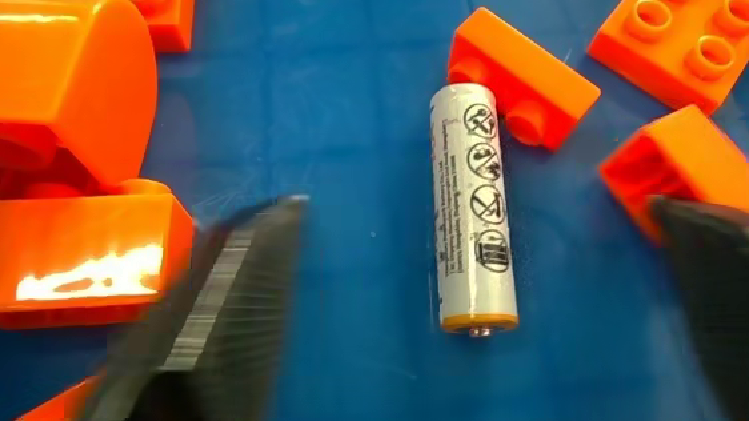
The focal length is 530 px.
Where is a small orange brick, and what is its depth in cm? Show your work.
Location: (524, 79)
Edge pixels: (454, 40), (575, 126)
Span in the image = √((575 - 454)² + (126 - 40)²) = 148 px
Physical span ≈ 3.4 cm
Distance = focal length × physical span / span in the image = 530 × 3.4 / 148 = 12.2 cm
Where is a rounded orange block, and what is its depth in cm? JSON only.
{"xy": [63, 64], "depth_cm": 8.4}
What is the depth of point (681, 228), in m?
0.09
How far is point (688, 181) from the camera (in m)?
0.10
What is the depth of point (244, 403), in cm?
6.8
